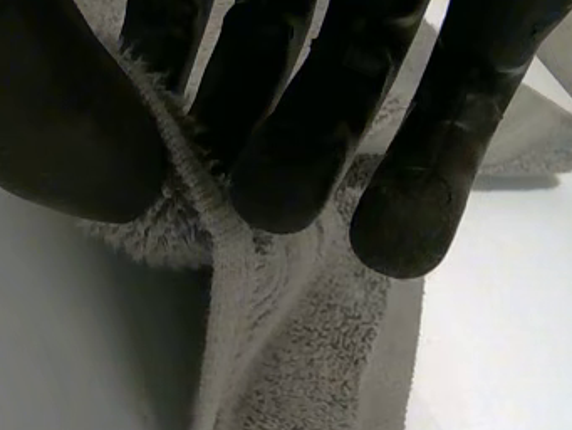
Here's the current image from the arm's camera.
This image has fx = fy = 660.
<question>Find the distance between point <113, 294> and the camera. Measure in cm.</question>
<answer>15.8 centimeters</answer>
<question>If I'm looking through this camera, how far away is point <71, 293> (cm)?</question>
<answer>15.2 centimeters</answer>
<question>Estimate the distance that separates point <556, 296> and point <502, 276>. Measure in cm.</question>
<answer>4.3 centimeters</answer>
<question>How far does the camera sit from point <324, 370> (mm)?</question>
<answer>176 millimeters</answer>
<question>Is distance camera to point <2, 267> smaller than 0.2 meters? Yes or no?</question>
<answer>yes</answer>
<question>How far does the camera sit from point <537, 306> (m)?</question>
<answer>0.314 meters</answer>
